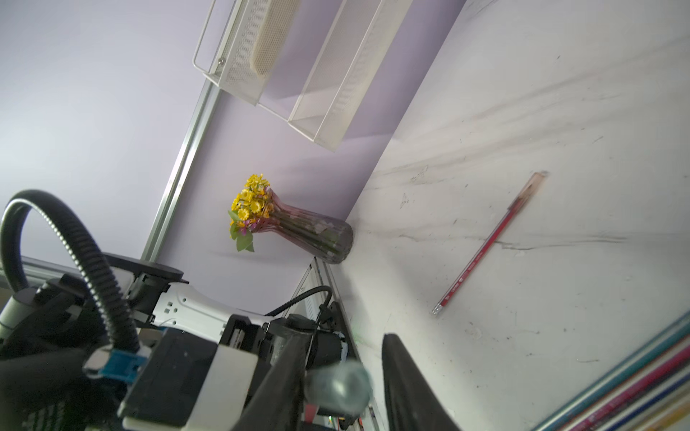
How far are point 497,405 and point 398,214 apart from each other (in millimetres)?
292

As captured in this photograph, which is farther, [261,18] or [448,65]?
[448,65]

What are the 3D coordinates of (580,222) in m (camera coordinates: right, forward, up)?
(0.223, 0.225, -0.011)

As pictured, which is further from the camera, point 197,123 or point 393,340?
point 197,123

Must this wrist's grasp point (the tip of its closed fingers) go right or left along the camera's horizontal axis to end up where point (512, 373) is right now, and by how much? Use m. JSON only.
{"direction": "right", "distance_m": 0.160}

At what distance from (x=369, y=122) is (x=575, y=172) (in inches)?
17.50

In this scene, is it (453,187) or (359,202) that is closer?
(453,187)

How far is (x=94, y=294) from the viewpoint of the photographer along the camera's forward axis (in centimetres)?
11.4

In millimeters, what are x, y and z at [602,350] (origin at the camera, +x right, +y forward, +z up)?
(201, 185, -100)

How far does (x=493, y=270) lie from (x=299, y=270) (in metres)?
0.54

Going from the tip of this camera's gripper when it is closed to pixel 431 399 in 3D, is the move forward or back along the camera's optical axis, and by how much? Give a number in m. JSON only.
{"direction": "back", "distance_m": 0.032}

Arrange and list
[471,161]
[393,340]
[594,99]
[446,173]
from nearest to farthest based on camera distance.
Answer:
[393,340] < [594,99] < [471,161] < [446,173]

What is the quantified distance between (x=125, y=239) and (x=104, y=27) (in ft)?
1.30

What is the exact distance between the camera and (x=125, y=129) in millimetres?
491

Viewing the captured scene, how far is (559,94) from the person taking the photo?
0.28 meters

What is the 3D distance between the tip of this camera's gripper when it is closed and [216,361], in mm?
62

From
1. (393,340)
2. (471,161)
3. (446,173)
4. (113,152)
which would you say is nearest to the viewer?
(393,340)

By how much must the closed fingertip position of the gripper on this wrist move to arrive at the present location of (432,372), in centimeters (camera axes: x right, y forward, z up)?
(11.0, 19.7, -13.2)

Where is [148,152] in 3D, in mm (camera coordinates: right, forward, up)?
(-409, 514, 114)

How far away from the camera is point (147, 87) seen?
47.7 cm

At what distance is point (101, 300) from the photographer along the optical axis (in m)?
0.12

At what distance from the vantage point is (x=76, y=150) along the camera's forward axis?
1.580ft

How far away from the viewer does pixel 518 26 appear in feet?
1.24

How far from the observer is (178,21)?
454 millimetres

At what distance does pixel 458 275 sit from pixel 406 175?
230mm

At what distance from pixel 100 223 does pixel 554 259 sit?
2.612 ft

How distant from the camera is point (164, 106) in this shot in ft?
1.62
